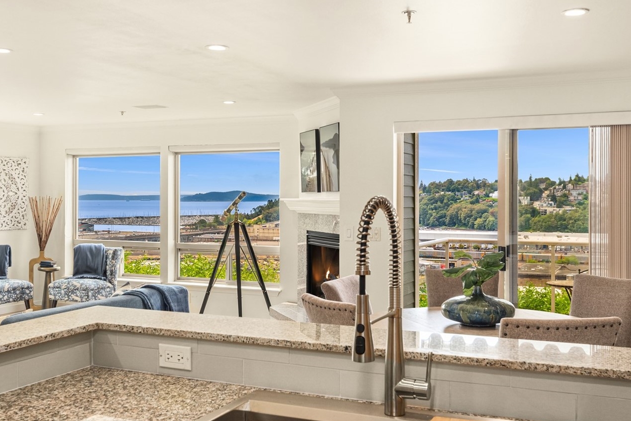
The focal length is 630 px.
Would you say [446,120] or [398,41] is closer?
[398,41]

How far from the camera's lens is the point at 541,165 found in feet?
15.7

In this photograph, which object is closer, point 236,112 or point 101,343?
point 101,343

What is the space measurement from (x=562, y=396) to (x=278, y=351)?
0.71 meters

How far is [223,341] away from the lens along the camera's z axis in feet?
5.62

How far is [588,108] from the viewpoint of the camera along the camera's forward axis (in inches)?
180

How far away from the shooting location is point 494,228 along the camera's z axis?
4.96m

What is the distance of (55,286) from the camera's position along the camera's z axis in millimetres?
6985

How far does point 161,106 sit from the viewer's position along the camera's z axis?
6.19m

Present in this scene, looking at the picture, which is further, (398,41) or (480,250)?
(480,250)

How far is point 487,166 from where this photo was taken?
4.96m

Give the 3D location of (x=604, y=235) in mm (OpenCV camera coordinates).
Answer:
(2117, 184, 4607)

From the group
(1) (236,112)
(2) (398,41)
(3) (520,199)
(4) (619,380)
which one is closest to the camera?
(4) (619,380)

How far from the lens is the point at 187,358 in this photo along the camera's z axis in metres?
1.75

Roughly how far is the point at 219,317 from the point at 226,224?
518 centimetres

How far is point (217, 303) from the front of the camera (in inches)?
281

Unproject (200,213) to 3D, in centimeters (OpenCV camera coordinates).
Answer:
(-138, 4, 750)

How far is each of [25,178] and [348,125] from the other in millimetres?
4777

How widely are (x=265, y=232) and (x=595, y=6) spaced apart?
15.7 ft

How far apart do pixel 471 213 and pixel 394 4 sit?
8.12ft

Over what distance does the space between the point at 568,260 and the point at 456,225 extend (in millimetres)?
893

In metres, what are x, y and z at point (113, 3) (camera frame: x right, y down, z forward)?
(-0.94, -0.97, 2.96)

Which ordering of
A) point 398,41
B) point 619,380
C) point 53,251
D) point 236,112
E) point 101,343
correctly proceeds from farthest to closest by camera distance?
point 53,251, point 236,112, point 398,41, point 101,343, point 619,380
